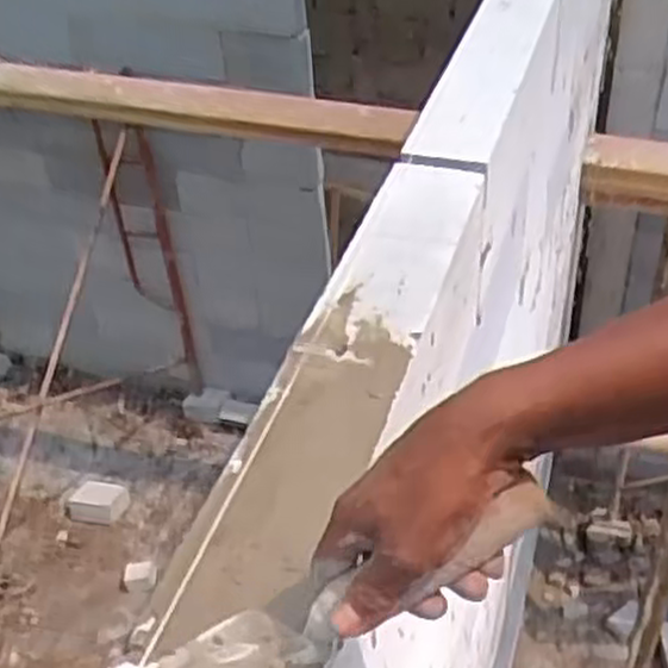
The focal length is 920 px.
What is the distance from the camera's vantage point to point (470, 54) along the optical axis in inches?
45.56

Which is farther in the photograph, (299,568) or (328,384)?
(328,384)

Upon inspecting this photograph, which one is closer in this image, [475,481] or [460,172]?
[475,481]

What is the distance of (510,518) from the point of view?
465 millimetres

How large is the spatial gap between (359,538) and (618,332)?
16.3 cm

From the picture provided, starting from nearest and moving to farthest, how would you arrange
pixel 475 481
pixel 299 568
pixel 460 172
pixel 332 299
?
1. pixel 475 481
2. pixel 299 568
3. pixel 332 299
4. pixel 460 172

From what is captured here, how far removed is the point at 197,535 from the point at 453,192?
19.40 inches

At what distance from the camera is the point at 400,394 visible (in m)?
0.753

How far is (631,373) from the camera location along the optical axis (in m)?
0.415

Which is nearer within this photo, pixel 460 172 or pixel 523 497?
pixel 523 497

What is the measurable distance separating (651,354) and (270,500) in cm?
32.8

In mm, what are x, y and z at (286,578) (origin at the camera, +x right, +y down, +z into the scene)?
(-31, 160, 608)

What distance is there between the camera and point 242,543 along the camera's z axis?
630 mm

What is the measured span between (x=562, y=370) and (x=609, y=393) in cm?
2.4

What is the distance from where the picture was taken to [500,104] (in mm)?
1262

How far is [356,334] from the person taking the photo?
0.807m

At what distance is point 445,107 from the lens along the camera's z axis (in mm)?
1094

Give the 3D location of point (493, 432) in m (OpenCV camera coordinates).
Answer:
(0.074, 0.046, 0.420)

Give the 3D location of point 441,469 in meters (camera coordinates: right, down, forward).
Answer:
(0.050, 0.064, 0.429)

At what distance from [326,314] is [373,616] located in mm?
399

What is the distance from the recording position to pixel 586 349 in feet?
1.410

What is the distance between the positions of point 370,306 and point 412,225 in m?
0.149

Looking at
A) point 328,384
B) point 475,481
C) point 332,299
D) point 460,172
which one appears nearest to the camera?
point 475,481
